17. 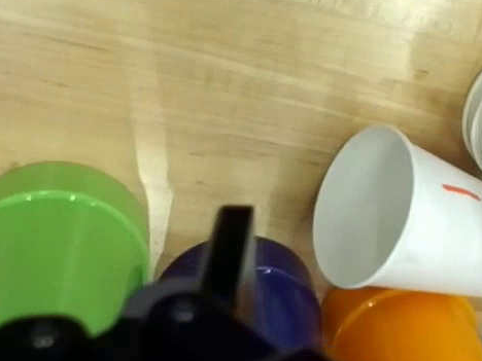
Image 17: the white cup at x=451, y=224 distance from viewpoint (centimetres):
33.9
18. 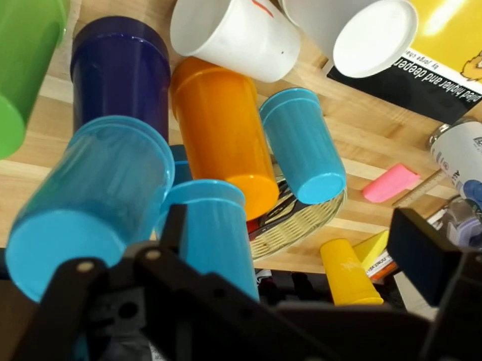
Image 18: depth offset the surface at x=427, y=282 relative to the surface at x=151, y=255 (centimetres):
2.5
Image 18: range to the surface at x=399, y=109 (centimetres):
47.9
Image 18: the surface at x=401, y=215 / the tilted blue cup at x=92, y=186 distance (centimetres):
13.2
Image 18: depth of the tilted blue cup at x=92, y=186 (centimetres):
16.0
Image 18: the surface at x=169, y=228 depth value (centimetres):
12.9
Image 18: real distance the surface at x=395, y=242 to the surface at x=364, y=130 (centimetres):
36.4
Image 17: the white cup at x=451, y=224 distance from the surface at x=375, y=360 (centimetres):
8.3
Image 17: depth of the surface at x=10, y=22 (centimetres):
32.8
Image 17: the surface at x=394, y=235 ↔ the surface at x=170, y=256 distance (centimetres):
12.5
